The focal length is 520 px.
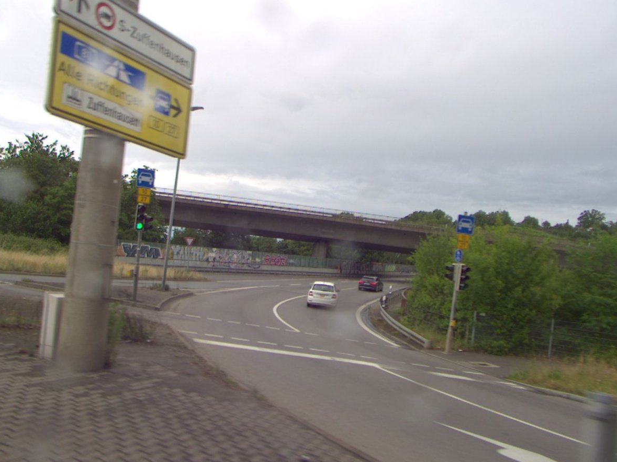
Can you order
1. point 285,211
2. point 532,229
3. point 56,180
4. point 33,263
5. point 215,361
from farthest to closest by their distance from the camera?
point 285,211 > point 56,180 > point 33,263 > point 532,229 > point 215,361

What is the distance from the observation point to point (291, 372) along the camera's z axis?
9101mm

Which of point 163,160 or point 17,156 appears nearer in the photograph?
point 163,160

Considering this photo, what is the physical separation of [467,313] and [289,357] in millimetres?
10621

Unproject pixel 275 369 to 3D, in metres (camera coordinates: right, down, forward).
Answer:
(-0.59, 2.39, 9.08)

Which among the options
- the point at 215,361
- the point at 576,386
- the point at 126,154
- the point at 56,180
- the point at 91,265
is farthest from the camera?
the point at 56,180

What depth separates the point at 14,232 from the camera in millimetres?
40456

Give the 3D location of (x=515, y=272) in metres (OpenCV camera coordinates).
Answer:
(7.32, 1.46, 19.40)

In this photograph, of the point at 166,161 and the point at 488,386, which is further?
the point at 166,161

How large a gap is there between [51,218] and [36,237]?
272 cm

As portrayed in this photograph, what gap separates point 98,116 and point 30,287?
1319 cm

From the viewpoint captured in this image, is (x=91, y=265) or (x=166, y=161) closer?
(x=91, y=265)

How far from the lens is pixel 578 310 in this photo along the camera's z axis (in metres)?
19.9

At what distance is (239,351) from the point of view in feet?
34.7

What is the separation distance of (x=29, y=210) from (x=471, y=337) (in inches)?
1432

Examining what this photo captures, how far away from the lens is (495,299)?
1894 centimetres

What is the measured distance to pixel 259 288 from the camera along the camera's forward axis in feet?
123

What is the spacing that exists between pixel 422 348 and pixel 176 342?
447 inches

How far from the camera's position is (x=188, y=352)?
28.3 ft

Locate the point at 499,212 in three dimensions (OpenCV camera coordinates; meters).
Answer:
(7.27, -0.63, 21.00)

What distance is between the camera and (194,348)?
9.08 m

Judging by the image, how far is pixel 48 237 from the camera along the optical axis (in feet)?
139

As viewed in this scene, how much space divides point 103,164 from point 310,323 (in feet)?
33.2
